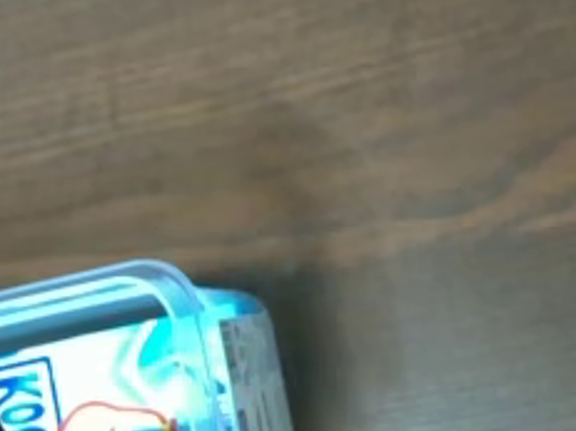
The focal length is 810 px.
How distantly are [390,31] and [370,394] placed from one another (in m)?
0.156

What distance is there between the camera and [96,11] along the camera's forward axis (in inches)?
15.75

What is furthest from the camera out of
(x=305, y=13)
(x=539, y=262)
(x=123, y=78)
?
(x=123, y=78)

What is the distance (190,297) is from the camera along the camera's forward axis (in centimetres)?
29.3

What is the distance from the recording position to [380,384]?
1.106ft

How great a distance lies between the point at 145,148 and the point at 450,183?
14.2 cm

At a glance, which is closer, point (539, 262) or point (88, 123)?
point (539, 262)

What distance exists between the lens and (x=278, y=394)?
337 millimetres

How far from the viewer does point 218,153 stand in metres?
0.371

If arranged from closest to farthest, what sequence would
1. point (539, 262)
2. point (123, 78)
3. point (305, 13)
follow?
1. point (539, 262)
2. point (305, 13)
3. point (123, 78)

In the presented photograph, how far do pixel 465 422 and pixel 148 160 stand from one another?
183 mm

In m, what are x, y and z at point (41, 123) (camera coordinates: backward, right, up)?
(-0.404, -0.115, 0.044)

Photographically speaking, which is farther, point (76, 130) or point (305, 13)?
point (76, 130)

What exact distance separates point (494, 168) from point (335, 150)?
7.0 centimetres

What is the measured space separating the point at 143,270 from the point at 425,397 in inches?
5.09

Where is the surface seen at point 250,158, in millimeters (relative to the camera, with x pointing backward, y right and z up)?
(-365, -15, 26)

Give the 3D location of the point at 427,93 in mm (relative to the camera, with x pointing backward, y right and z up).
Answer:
(-340, 60, 52)

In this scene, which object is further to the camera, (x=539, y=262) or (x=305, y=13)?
(x=305, y=13)

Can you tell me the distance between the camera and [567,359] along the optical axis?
31.2 centimetres

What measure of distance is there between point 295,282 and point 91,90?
0.447 ft

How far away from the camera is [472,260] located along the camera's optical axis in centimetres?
32.8

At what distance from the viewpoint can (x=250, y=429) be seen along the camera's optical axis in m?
0.310

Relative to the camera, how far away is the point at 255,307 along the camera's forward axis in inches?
13.40
